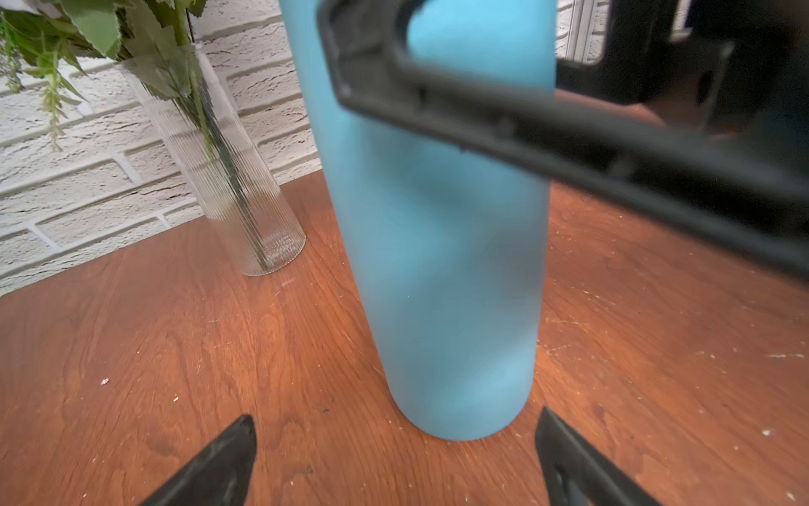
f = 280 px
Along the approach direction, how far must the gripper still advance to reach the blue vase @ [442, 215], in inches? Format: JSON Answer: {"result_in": 1.2}
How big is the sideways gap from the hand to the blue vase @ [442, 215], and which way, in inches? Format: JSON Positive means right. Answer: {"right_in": 0.6}
